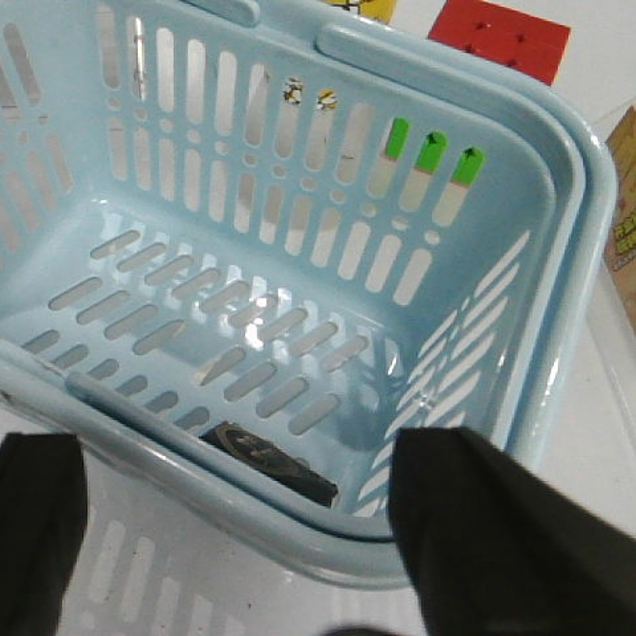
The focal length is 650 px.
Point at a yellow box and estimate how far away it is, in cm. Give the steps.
Position in the image: (630, 142)
Endpoints: (628, 109), (628, 317)
Apparent size = 317 - 109 = 208 px
Physical size ≈ 13.8 cm
Depth = focal length · physical size / apparent size = 650 · 13.8 / 208 = 43.1 cm
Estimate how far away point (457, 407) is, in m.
0.25
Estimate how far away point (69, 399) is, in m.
0.20
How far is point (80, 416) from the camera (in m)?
0.20
